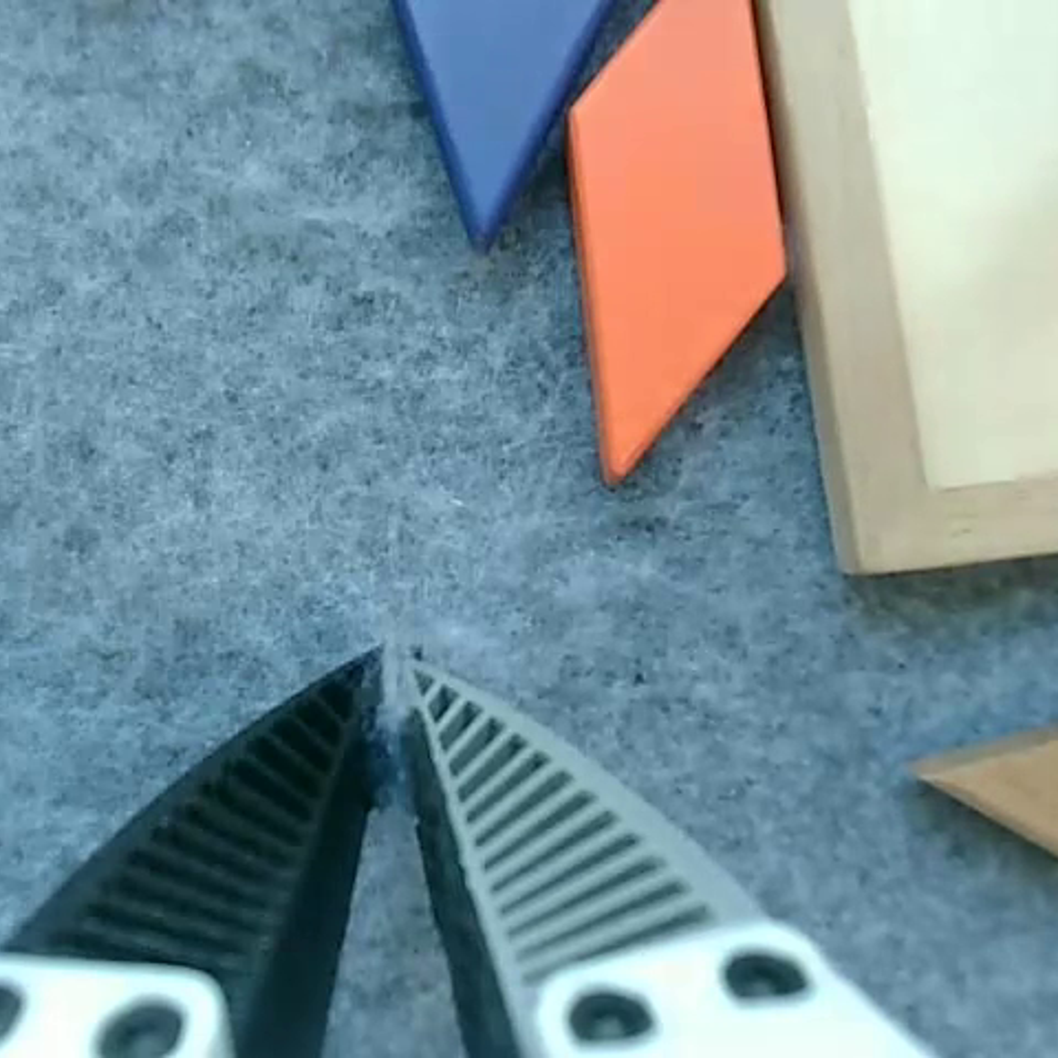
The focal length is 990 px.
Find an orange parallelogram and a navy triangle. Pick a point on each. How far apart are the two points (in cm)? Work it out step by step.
Orange parallelogram: at (677, 221), depth ≈ 12.3 cm
Navy triangle: at (497, 65), depth ≈ 12.5 cm
Gap across the image ≈ 3.0 cm
Depth gap = 12.5 - 12.3 = 0.2 cm
Straight-line distance = √(gap across the image² + depth gap²) = √(3.0² + 0.2²) = 3.0 cm
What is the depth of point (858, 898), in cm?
12.6
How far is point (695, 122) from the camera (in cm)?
12.4
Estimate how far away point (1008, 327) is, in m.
0.127
